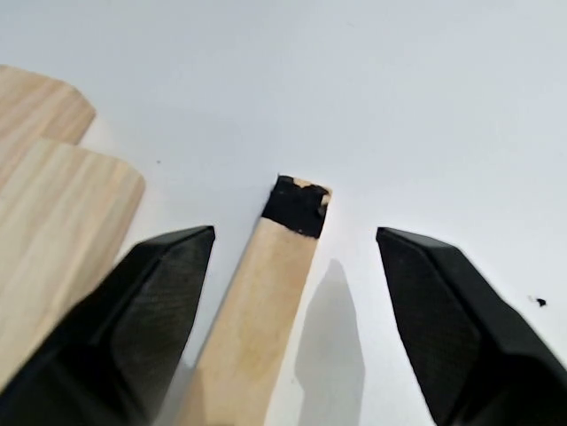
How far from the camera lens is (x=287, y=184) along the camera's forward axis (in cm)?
12.3

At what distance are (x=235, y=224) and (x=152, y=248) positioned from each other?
46mm

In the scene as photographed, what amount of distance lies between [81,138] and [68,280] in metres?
0.078

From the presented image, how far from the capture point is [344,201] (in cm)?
12.5

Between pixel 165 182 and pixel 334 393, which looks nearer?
pixel 334 393

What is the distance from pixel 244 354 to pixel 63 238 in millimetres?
71

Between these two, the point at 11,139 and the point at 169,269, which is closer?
the point at 169,269

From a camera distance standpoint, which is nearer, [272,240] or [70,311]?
[70,311]

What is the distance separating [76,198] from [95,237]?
0.018 meters

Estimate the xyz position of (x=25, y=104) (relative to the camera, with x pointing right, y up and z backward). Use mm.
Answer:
(-107, 49, -107)

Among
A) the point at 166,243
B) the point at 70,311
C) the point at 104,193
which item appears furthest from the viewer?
the point at 104,193

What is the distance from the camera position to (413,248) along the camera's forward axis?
7.2cm

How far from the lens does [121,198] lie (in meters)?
0.101

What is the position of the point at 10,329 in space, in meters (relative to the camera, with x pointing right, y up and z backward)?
(-0.078, -0.029, -0.074)

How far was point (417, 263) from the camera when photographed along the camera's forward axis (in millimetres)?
69

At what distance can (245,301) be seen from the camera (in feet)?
0.322

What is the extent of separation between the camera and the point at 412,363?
7.6 centimetres

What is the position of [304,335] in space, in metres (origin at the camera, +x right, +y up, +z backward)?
(0.006, -0.040, -0.098)

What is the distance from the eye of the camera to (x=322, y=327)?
0.100m

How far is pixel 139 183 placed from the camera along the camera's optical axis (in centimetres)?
11.0

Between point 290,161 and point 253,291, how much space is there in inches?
2.61

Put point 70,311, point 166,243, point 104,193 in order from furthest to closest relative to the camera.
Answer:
point 104,193 > point 166,243 > point 70,311

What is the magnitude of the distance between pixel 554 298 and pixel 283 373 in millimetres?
117
